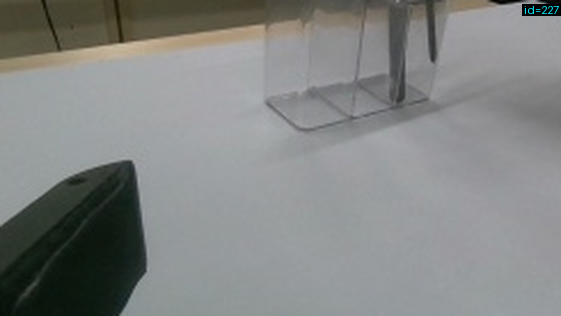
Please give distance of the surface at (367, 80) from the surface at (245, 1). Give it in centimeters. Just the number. 146.2
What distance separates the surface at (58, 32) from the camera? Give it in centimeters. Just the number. 143.7
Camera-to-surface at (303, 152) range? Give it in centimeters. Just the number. 32.4
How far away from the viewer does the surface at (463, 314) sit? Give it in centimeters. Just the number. 21.3
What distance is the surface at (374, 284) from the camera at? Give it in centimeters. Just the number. 22.7
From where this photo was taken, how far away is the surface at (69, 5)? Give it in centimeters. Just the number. 141.9
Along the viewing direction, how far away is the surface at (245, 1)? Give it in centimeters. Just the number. 171.4
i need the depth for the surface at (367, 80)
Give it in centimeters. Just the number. 34.6
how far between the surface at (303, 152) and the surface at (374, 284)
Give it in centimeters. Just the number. 11.8
